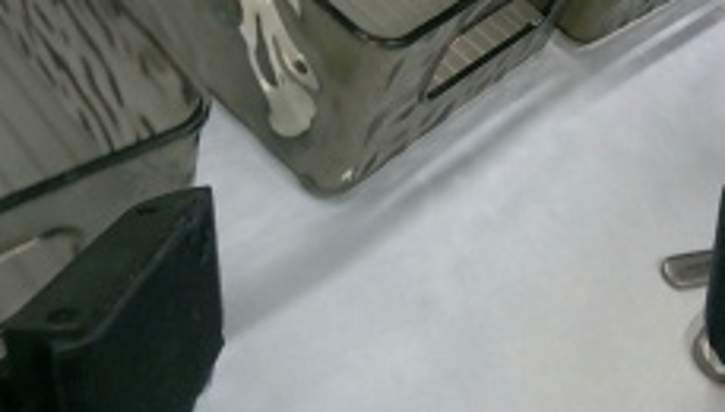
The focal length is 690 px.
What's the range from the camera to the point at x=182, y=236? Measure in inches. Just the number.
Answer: 3.4
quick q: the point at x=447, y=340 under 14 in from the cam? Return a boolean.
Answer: True
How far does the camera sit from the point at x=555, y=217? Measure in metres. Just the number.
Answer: 0.261
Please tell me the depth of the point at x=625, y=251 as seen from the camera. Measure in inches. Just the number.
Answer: 10.2
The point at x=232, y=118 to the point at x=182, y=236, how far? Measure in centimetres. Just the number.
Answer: 17.0
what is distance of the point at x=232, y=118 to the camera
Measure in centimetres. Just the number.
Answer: 25.2
